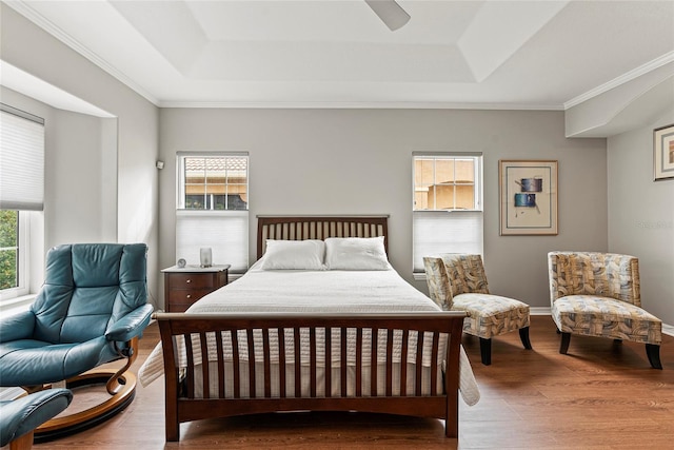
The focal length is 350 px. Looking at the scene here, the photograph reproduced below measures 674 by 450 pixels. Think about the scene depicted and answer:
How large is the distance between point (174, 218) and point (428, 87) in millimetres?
3399

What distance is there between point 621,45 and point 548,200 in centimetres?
194

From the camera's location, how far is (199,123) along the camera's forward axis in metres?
4.39

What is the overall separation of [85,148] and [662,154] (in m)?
5.94

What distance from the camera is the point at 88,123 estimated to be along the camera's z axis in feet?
11.4

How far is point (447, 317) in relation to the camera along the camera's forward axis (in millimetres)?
1933

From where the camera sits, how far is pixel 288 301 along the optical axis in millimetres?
2193

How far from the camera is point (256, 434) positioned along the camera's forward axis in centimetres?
203

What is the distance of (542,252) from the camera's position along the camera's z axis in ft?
14.7

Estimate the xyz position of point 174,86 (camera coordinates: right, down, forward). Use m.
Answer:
(-1.79, -1.51, 3.87)

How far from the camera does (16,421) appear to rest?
3.94ft

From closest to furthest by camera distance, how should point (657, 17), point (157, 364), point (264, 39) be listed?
point (157, 364) → point (657, 17) → point (264, 39)

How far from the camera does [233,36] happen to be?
3305 mm

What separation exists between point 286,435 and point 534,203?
13.1 ft

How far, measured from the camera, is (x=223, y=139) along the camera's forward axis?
14.4ft

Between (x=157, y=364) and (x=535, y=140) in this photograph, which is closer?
(x=157, y=364)

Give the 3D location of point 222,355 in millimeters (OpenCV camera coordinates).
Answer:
(-648, 740, 2000)

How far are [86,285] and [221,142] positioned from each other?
2328mm

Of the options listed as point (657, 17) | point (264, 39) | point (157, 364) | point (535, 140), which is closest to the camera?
point (157, 364)

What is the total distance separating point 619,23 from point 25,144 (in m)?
4.83

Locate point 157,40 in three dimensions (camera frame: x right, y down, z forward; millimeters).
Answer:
(-1518, -1558, 2982)

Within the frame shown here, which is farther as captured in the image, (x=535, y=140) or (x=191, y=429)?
(x=535, y=140)

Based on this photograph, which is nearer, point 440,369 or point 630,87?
point 440,369
